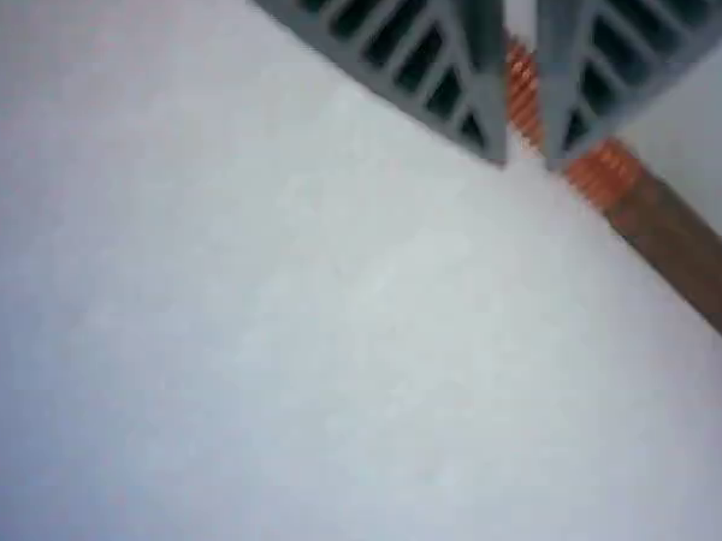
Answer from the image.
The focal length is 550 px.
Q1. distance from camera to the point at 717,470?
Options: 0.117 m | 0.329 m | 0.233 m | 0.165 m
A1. 0.165 m

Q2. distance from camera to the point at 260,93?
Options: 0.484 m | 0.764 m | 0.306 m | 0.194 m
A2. 0.194 m

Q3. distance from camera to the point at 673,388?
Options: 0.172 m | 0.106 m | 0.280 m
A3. 0.172 m

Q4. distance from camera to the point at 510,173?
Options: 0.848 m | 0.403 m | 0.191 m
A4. 0.191 m

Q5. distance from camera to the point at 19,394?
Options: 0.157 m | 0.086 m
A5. 0.157 m

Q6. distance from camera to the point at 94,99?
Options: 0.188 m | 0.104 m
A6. 0.188 m

